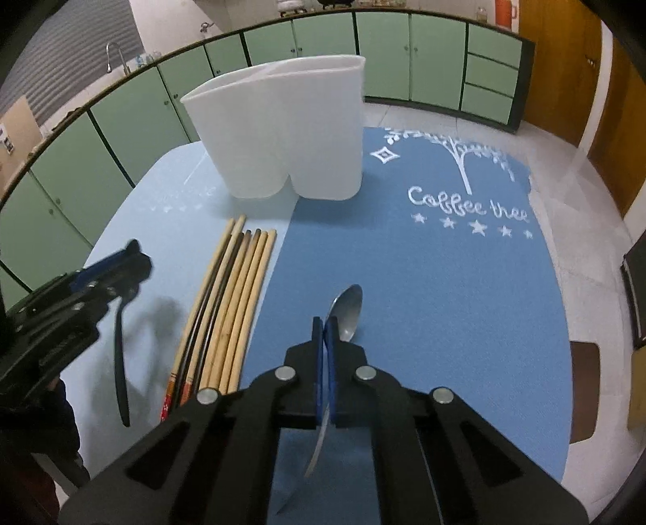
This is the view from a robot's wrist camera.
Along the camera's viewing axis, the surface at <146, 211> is 27.0 centimeters out.
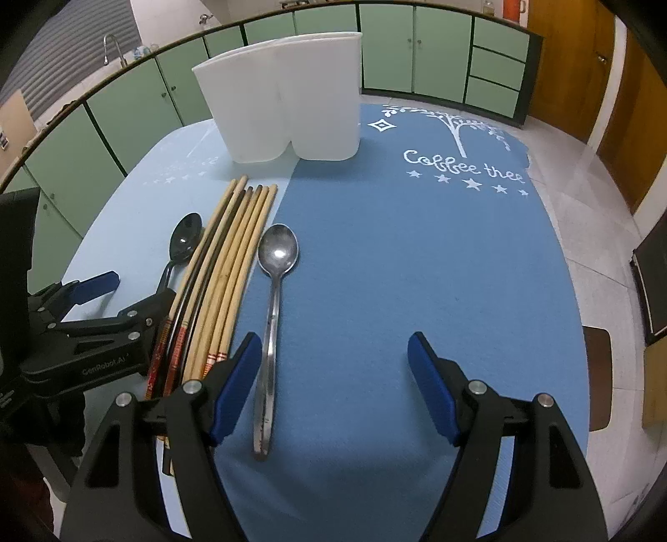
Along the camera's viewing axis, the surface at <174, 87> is 100.5 centimeters out.
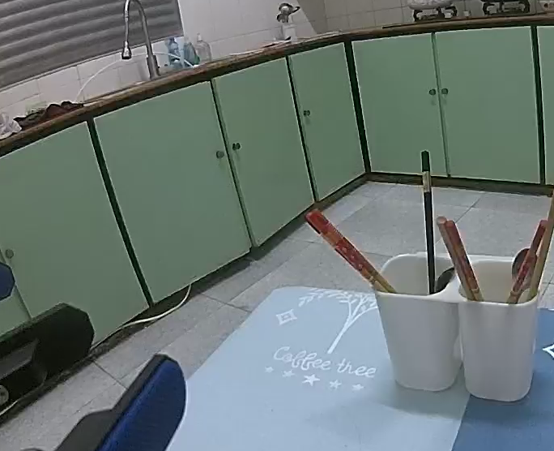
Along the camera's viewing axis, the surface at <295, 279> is 180.5 centimeters out.
